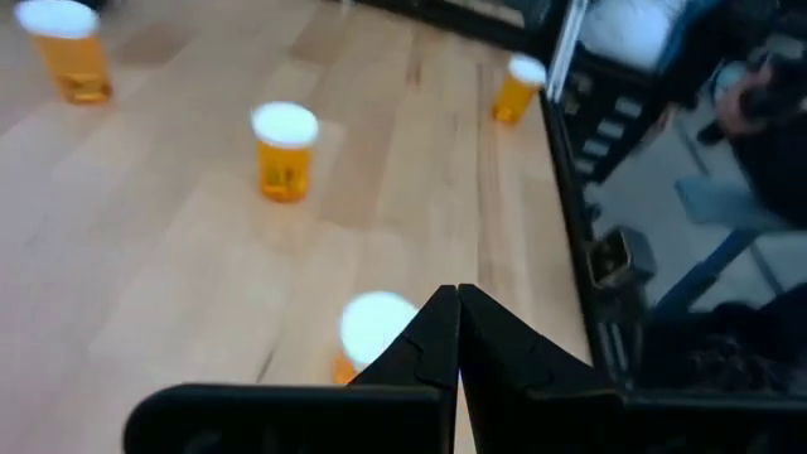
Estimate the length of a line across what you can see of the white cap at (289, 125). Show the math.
Actual size ≈ 4.5 cm
Opposite edges: (252, 125), (318, 125)
Size in pixels = 318 - 252 = 66 px
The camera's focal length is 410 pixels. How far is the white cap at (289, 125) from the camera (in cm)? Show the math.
Distance from the camera = focal length × actual size / size in pixels = 410 × 4.5 / 66 = 28.0 cm
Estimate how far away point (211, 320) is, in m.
0.252
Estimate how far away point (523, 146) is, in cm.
47.2
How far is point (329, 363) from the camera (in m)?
0.255
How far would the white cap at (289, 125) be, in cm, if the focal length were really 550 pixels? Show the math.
Distance from the camera = focal length × actual size / size in pixels = 550 × 4.5 / 66 = 37.5 cm
